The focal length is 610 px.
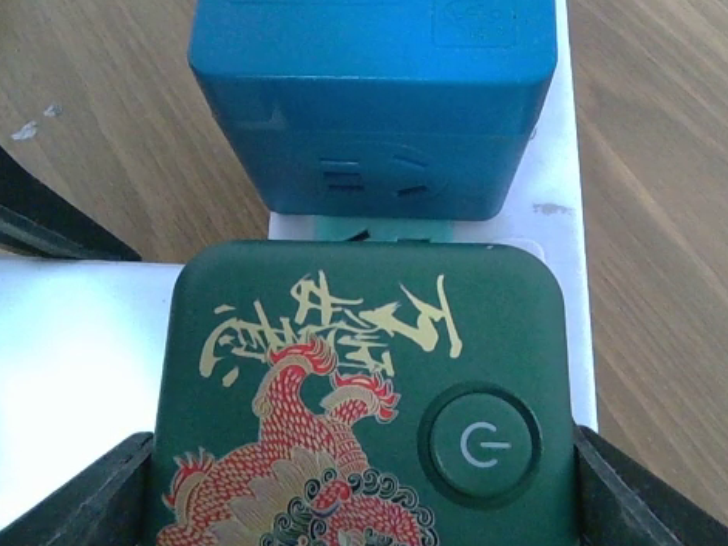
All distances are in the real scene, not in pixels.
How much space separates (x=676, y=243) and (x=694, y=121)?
0.042m

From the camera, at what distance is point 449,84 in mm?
93

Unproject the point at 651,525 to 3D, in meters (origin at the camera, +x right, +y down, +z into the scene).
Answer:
(0.031, 0.027, 0.067)

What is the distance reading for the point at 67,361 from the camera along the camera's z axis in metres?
0.105

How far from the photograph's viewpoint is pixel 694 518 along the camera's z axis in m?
0.067

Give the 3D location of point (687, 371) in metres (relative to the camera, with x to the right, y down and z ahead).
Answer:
(0.089, 0.027, 0.167)

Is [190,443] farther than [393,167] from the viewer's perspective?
No

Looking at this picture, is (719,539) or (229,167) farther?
(229,167)

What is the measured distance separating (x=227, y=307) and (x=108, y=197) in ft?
0.398

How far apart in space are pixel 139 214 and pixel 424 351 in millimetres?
131

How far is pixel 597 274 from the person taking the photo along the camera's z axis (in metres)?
0.175

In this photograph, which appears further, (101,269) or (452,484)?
(101,269)

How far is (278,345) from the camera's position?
82 millimetres

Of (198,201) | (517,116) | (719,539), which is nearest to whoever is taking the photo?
(719,539)

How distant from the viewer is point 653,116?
18.9 cm

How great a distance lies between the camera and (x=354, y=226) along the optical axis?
14.8 centimetres

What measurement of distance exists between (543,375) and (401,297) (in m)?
0.021

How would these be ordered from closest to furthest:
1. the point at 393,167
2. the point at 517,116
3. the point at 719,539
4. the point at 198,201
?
the point at 719,539
the point at 517,116
the point at 393,167
the point at 198,201

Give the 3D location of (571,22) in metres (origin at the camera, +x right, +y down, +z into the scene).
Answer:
(0.069, -0.084, 0.199)

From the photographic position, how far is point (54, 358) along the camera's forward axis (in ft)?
0.347

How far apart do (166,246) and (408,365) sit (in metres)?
0.121

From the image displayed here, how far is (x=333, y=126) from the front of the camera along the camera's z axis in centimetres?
10.6
